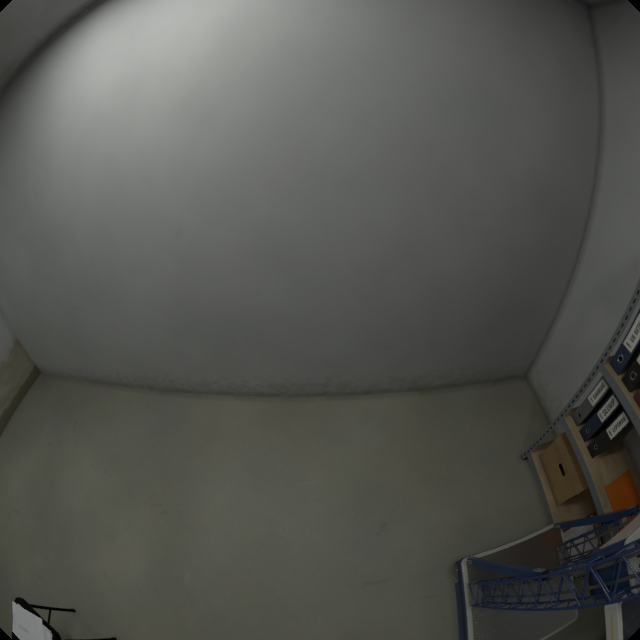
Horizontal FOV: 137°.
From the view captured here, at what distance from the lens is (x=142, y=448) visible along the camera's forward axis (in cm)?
141.3

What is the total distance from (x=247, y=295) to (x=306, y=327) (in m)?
0.352

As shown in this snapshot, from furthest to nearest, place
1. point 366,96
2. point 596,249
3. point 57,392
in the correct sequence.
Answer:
point 57,392
point 596,249
point 366,96

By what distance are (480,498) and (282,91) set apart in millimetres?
2124

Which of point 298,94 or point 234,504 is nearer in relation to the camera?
point 298,94

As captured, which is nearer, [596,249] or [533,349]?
[596,249]

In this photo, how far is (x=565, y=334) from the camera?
1227 mm

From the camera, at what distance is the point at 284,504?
1173 millimetres

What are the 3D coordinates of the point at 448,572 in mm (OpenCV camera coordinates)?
(615, 1208, 763)

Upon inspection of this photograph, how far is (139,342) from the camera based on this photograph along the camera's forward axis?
1536mm

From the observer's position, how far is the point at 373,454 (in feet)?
4.549

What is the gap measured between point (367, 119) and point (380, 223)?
44.6 cm

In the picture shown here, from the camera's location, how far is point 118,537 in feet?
2.863

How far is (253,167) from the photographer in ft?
3.073

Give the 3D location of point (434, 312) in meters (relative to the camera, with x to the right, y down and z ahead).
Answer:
(0.609, -0.040, 1.335)

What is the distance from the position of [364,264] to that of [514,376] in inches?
60.93

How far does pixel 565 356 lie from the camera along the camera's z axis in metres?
1.220

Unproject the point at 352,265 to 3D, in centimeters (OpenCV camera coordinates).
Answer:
(14.8, -24.8, 119.5)

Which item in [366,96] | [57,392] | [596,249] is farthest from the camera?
[57,392]

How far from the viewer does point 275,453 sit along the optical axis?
56.41 inches

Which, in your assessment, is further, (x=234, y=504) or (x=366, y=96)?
(x=234, y=504)

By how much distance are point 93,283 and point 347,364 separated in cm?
170.2

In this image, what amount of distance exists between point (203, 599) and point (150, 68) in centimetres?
244.4
